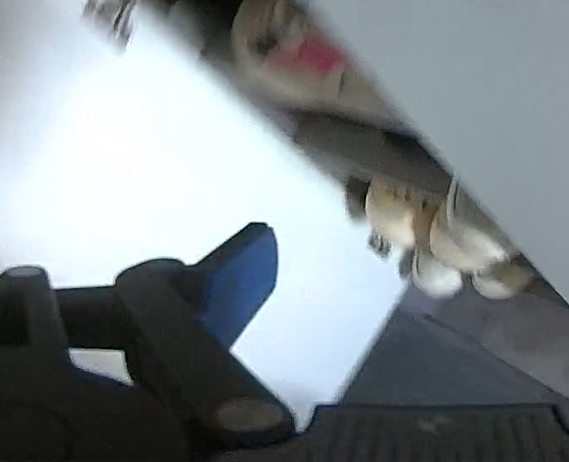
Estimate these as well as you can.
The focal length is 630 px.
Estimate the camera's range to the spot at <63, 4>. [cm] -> 49.7
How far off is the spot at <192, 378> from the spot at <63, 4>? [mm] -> 502
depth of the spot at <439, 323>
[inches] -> 45.5
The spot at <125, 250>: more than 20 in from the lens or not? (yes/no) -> Yes
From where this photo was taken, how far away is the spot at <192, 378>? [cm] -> 7.4
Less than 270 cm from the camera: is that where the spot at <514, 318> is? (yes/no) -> Yes
